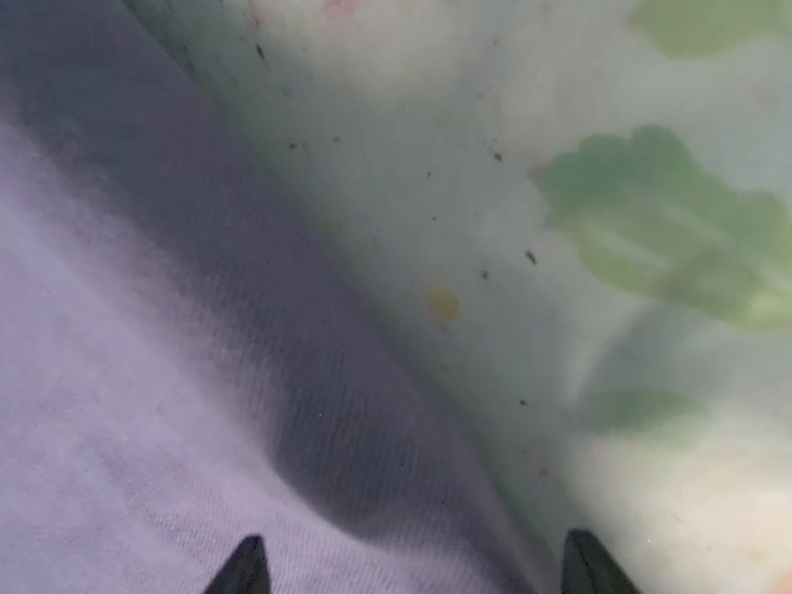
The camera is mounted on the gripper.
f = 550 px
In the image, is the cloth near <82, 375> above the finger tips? yes
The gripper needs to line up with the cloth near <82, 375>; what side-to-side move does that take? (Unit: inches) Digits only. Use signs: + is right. -3
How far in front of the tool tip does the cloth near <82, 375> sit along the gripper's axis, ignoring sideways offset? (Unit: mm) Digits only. 52
